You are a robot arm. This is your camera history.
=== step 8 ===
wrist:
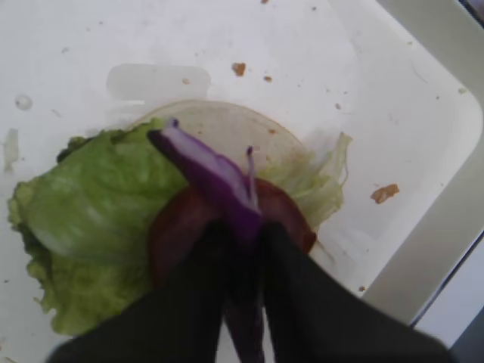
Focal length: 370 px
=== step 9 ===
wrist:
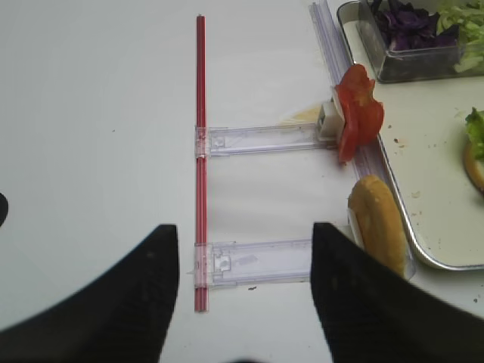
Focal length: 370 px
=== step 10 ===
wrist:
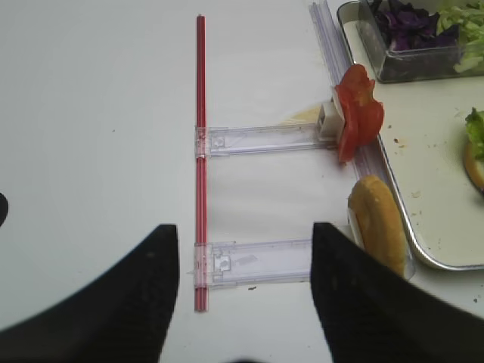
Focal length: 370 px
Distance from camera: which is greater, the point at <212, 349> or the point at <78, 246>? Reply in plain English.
Given the point at <212, 349> and the point at <78, 246>, the farther one from the lens is the point at <78, 246>.
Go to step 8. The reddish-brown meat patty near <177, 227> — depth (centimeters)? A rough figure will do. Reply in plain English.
The distance between the lens and the reddish-brown meat patty near <177, 227> is 12 cm.
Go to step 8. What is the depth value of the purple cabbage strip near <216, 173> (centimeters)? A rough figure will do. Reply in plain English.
From the look of it, the purple cabbage strip near <216, 173> is 11 cm from the camera.
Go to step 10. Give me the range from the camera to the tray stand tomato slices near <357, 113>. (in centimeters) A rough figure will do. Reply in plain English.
The camera sees the tray stand tomato slices near <357, 113> at a depth of 36 cm.
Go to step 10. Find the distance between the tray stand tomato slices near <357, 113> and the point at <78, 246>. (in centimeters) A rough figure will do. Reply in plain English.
The straight-line distance between the tray stand tomato slices near <357, 113> and the point at <78, 246> is 29 cm.
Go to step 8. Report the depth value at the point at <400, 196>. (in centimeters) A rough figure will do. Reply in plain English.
From where the picture was taken, the point at <400, 196> is about 18 cm away.
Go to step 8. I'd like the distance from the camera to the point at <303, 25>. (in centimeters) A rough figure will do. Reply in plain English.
The point at <303, 25> is at a depth of 15 cm.
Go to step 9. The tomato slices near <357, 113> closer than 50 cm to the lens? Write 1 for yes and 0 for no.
1
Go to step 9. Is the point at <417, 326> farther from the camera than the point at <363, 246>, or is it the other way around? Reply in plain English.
Seen from the camera, of the point at <417, 326> and the point at <363, 246> the further one is the point at <363, 246>.
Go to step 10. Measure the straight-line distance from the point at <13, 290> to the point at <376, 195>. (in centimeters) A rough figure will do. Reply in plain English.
The distance from the point at <13, 290> to the point at <376, 195> is 32 cm.
